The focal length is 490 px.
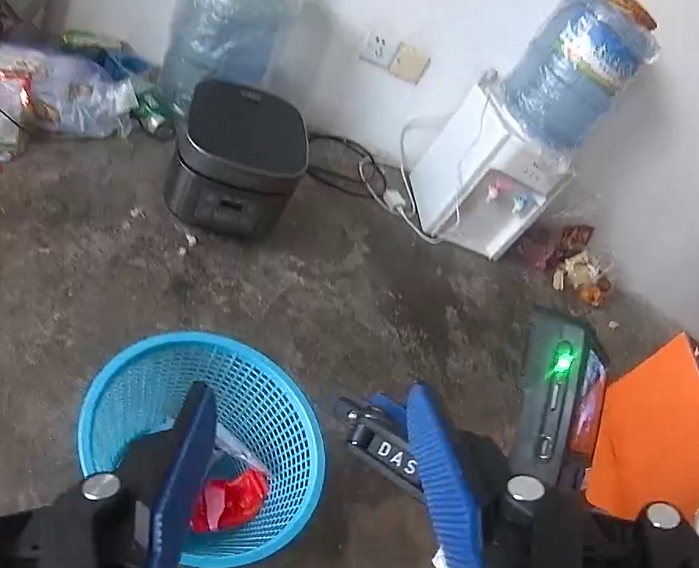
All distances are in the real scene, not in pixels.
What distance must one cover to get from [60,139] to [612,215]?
1.680 metres

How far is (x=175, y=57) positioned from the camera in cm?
94.1

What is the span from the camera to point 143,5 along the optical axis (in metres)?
1.016

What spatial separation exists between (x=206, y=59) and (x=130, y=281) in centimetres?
50.7

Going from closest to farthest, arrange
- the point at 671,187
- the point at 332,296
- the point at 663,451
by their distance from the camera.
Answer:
1. the point at 663,451
2. the point at 332,296
3. the point at 671,187

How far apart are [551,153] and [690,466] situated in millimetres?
771

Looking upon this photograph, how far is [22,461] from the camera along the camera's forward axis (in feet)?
1.636

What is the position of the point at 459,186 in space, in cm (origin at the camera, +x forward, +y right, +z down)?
(116.6, 27.6, -23.9)

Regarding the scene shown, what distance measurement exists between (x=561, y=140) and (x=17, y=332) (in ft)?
3.920

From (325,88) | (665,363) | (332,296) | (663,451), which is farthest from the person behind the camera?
(325,88)

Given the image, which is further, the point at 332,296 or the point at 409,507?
the point at 332,296

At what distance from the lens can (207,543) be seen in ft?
1.675

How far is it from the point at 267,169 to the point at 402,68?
609mm

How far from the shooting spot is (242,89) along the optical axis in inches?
35.24

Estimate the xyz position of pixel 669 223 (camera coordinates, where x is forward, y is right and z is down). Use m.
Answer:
(1.537, 1.226, -0.224)

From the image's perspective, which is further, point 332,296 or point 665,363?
point 332,296

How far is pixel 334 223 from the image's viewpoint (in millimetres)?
1102

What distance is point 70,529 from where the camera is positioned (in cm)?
6.4

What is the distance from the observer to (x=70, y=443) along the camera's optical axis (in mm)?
552

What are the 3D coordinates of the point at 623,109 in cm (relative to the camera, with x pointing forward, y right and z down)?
(123.0, 84.6, -51.9)

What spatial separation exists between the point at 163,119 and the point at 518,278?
105.6 centimetres

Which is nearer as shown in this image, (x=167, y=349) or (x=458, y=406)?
(x=167, y=349)

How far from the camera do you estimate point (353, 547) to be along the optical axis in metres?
0.664
